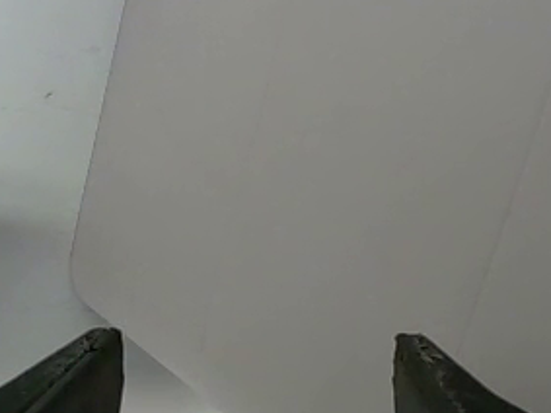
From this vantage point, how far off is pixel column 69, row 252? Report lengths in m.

0.270 meters

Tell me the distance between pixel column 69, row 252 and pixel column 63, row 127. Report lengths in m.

0.045 meters

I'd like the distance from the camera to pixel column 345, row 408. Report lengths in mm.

183 millimeters

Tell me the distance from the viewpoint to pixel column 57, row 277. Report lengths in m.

0.269 meters

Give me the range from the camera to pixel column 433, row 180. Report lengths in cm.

16.8 centimeters

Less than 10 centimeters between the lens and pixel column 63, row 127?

no

